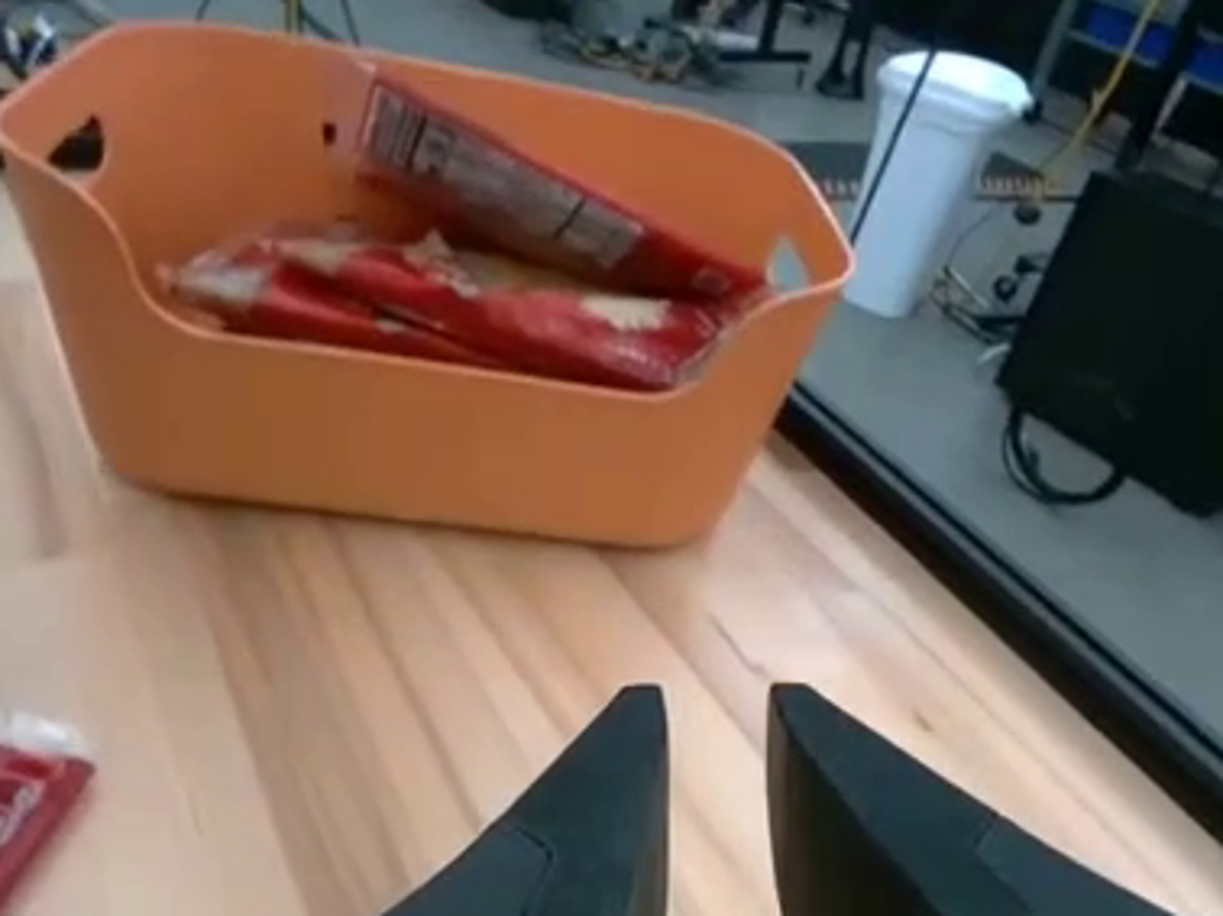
**Question:** Would you mind estimating how wide the orange basket is, in inches?
**Answer:** Around 9.6 in.

**Question:** How far from the orange basket at (305, 425) is the red popcorn bag at (435, 160), in inches?
**Answer:** Around 4.4 in.

**Question:** What is the distance between the camera and the orange basket, in inches?
**Answer:** Around 13.8 in.

**Question:** Estimate depth: the red popcorn bag at (435, 160). Give it in inches.
**Answer:** Around 14.9 in.

**Question:** how big is the red popcorn bag at (435, 160) lengthwise
Give it in inches.
**Answer:** Around 5.6 in.

